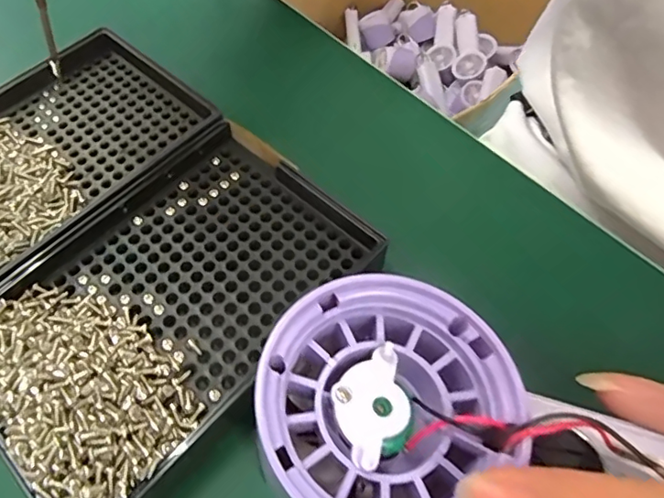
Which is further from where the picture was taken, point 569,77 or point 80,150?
point 569,77

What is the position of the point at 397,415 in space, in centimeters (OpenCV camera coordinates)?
(1.5, 4.1, 14.0)

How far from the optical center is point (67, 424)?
0.494 feet

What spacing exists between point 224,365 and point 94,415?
1.67 inches

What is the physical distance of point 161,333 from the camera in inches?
7.08

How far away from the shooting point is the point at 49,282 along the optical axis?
0.610 ft

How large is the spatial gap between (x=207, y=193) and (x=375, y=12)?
105.9cm

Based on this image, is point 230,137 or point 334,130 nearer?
point 230,137

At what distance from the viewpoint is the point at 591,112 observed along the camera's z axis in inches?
11.16

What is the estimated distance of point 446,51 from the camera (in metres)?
1.087

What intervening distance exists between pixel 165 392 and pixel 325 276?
2.65 inches

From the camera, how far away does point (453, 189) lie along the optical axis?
0.311m

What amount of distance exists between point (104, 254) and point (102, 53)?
11.5 cm

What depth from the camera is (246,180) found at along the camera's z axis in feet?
0.704

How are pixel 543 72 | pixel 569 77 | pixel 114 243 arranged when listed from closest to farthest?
pixel 114 243, pixel 569 77, pixel 543 72

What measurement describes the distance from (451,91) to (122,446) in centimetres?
104.7

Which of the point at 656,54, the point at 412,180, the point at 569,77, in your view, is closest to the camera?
the point at 656,54

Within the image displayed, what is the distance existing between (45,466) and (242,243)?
0.310ft

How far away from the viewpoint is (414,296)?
0.146 metres

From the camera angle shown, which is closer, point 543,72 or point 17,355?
point 17,355

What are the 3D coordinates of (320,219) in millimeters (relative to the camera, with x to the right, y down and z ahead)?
(-5, -12, 208)

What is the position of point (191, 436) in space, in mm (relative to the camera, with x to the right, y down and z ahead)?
(-42, 55, 159)

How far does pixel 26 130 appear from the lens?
22.0cm
